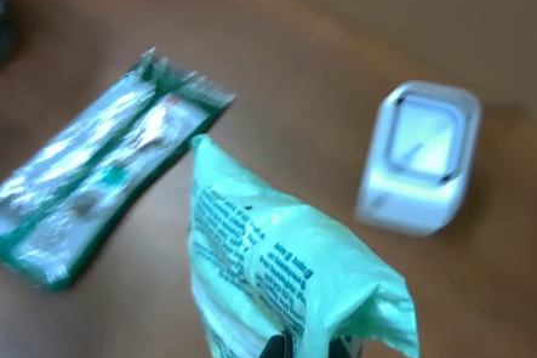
1. the white barcode scanner vs the green package at (41, 222), which is bigger irl
Return JSON.
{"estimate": "green package"}
2. 6 centimeters: is the white barcode scanner wider than that? Return JSON.
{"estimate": true}
3. So which is further, the green package at (41, 222) or the pale green wipes packet at (287, 273)? Return JSON.
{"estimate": "green package"}
